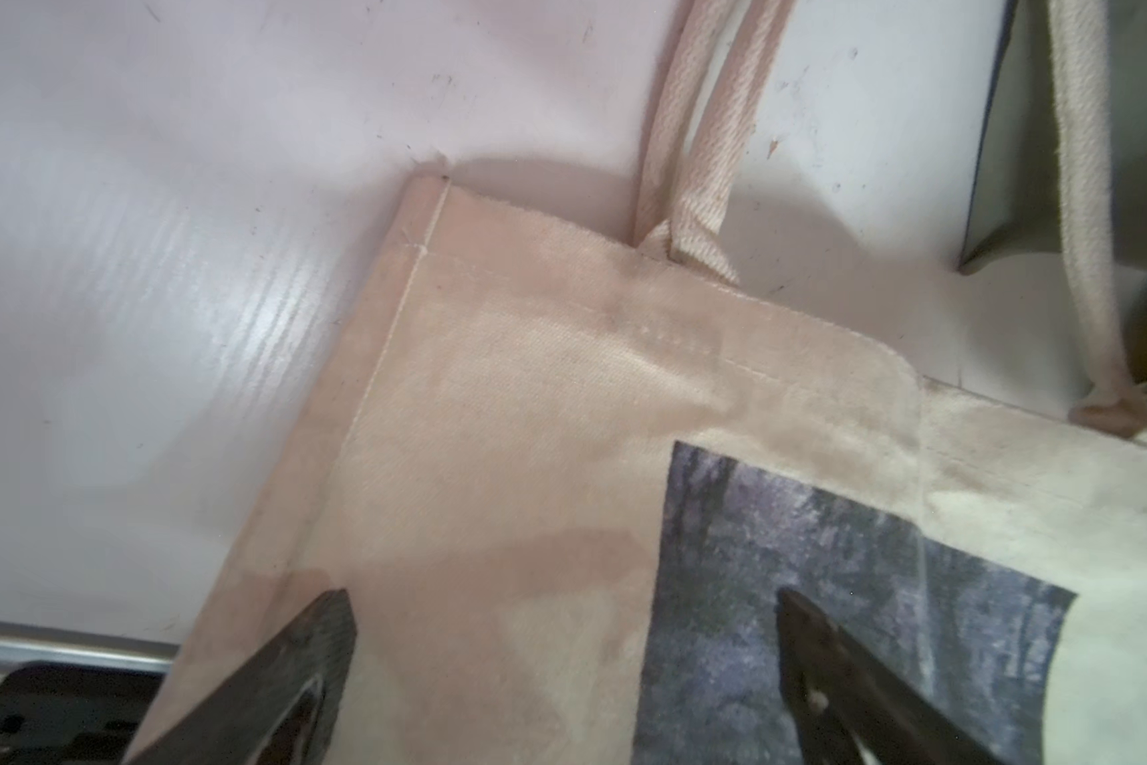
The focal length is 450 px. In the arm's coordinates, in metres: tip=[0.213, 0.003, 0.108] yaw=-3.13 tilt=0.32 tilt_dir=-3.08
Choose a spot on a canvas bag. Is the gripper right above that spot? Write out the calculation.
Canvas bag: pixel (557, 386)
Spot straight below the gripper: (532, 541)
Error right in the image ≈ 0.012 m
Error up in the image ≈ 0.030 m
Image right, in the arm's axes = (cos(yaw), sin(yaw)) = (cos(-3.13), sin(-3.13)) = (-1.000, -0.012)
Image up, in the arm's axes = (-sin(yaw), cos(yaw)) = (0.012, -1.000)
Move = error right × image right + error up × image up = 0.012 × (-1.000, -0.012) + 0.030 × (0.012, -1.000) = (-0.012, -0.030) m
New position = tip + move = (0.213, 0.003) + (-0.012, -0.030) = (0.201, -0.027) m
Distance to move = √((-0.012)² + (-0.030)²) = 0.032 m
Lined up (within 0.02 m)? 0.032 ≥ 0.02, so no
